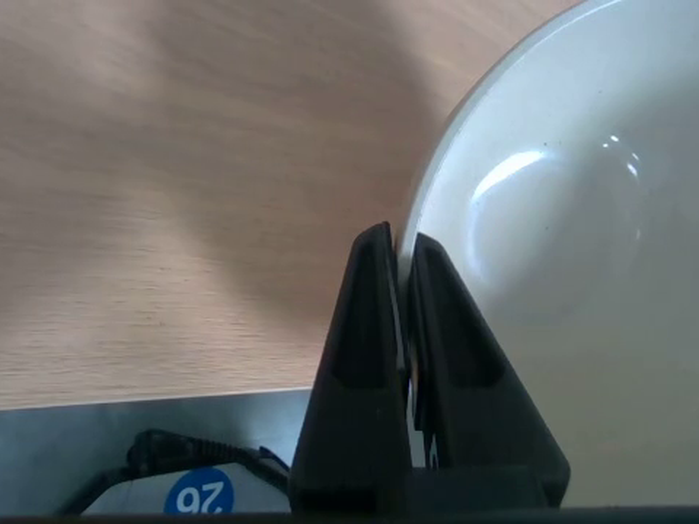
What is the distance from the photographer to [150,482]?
610mm

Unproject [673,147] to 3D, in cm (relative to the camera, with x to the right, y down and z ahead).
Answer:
(10.8, -3.8, 15.3)

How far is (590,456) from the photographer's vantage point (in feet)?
0.51

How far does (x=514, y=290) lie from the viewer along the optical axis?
168mm

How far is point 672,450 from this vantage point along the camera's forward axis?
0.15 meters

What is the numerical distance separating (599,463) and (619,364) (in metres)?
0.04

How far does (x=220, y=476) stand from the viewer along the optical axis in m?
0.67

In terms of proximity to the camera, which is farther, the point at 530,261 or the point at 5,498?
the point at 5,498

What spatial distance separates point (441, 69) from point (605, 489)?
159 millimetres

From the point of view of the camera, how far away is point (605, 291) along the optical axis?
17.2 centimetres

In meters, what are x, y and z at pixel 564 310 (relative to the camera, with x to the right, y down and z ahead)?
(0.080, 0.018, 0.173)

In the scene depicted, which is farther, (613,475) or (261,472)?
(261,472)

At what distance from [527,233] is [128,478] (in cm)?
63.9

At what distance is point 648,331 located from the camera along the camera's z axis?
0.552 feet

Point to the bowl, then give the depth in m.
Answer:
(628, 262), 0.170 m

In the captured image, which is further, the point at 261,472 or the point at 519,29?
the point at 261,472

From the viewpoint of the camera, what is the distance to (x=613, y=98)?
14.4 cm

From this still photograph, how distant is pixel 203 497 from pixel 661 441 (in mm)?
640
